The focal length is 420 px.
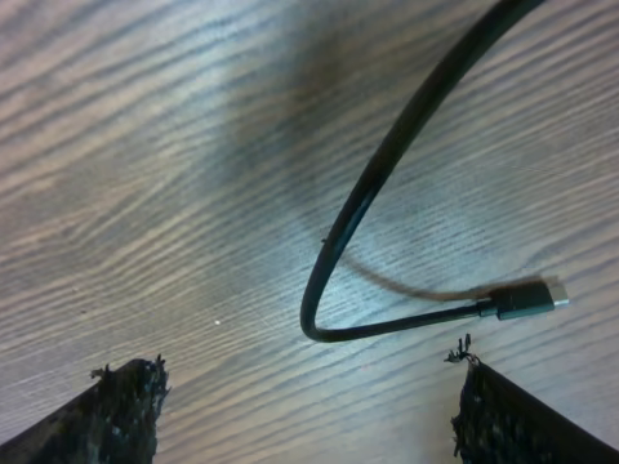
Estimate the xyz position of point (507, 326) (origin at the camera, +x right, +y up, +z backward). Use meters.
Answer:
(0.090, -0.043, -0.187)

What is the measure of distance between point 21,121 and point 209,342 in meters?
0.12

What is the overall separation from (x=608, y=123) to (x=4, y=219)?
230mm

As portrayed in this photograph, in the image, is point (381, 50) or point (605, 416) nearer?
point (381, 50)

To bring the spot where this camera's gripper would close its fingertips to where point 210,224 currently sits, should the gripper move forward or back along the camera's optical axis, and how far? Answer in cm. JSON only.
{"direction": "forward", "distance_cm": 7.2}

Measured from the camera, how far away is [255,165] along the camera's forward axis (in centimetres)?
15.3

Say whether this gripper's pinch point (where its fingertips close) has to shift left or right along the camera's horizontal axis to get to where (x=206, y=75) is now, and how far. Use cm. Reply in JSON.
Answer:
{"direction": "left", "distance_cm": 3.5}

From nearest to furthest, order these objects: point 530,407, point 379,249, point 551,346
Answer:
point 530,407
point 379,249
point 551,346

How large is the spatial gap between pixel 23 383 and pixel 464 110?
24.6 cm

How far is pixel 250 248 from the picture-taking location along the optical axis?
172 millimetres

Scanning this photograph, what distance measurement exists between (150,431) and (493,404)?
0.07m

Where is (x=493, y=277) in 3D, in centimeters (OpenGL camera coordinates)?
(7.7, -1.9, -17.4)

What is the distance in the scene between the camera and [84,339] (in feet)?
0.66

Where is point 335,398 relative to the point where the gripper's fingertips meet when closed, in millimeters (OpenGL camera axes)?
(12, -52, -121)

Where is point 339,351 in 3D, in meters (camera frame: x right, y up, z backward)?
(0.014, -0.057, -0.198)

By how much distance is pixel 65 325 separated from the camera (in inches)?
7.73

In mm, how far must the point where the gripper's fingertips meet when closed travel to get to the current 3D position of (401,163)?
88

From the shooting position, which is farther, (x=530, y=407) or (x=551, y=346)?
(x=551, y=346)

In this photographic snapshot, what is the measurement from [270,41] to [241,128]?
0.099ft

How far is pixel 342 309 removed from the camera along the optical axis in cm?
18.6

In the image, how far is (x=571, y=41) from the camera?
0.13m

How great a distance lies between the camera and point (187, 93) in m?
0.14

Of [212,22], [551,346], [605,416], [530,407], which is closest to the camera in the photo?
[530,407]

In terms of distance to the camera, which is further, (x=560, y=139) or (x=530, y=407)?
(x=560, y=139)

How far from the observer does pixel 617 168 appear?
0.15 m

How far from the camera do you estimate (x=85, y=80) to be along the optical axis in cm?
14.1

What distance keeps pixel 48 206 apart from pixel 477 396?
0.17m
